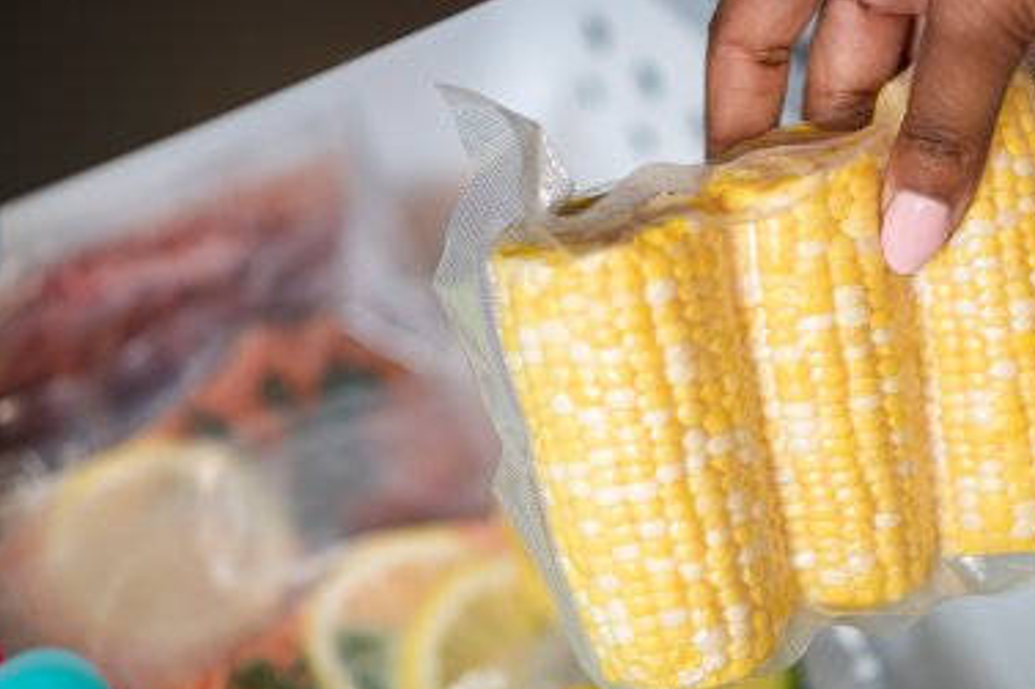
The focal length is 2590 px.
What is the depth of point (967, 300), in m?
0.56
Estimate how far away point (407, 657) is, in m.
0.71
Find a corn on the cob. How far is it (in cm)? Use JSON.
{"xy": [652, 454], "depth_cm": 53.9}
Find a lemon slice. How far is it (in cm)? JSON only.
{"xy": [163, 553], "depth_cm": 73.8}
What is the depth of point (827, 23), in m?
0.62
